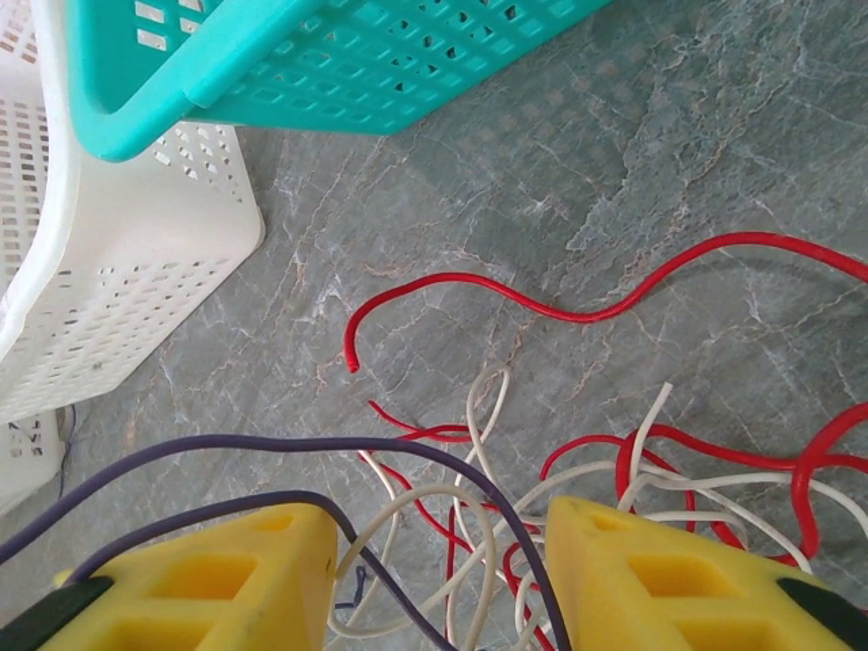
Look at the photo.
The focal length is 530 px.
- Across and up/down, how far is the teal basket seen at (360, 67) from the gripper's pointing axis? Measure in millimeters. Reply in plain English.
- Aligning the claw with the teal basket seen at (360, 67) in the gripper frame takes 23 millimeters left and 72 millimeters up.
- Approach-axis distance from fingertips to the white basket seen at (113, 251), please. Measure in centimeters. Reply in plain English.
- In the pointing direction, the distance still to close between the jaws and the white basket seen at (113, 251) is 12.2 centimeters.
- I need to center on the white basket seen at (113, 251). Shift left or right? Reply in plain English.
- The side of the gripper that the white basket seen at (113, 251) is on is the left.
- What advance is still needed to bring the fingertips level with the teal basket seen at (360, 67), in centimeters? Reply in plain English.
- The gripper's remaining advance to be level with the teal basket seen at (360, 67) is 10.1 centimeters.
